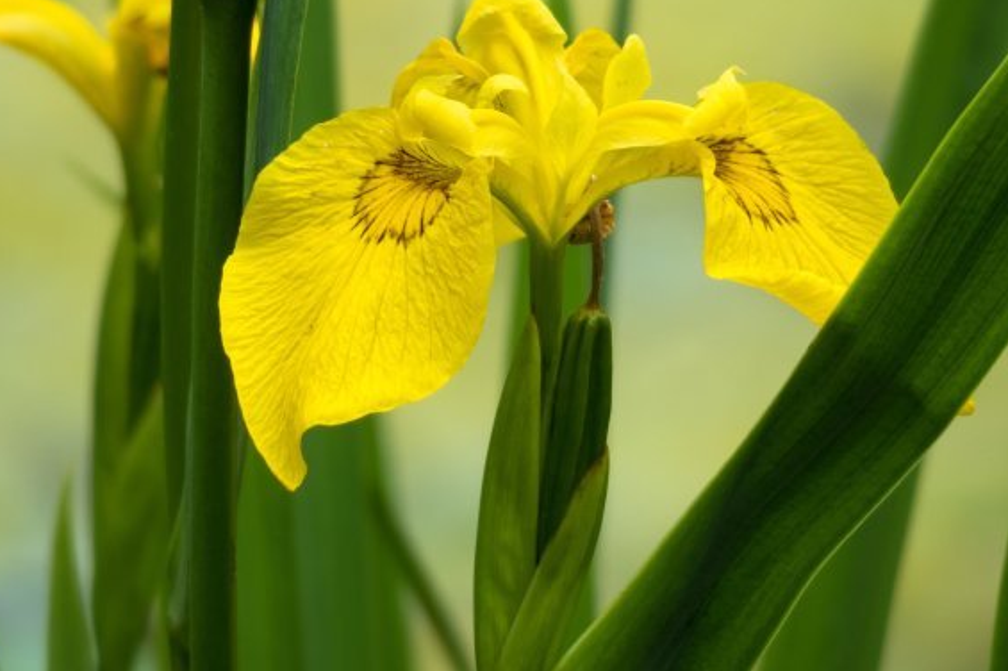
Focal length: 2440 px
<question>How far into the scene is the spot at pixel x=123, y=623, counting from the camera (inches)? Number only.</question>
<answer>18.0</answer>
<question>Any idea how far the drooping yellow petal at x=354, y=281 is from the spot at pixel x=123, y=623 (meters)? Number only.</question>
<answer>0.150</answer>
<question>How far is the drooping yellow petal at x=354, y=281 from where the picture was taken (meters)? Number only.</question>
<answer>0.334</answer>
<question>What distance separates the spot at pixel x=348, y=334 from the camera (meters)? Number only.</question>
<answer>0.329</answer>
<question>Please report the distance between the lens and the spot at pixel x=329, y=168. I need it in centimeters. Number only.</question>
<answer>33.5</answer>
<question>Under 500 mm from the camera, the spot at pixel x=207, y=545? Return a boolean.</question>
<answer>True</answer>
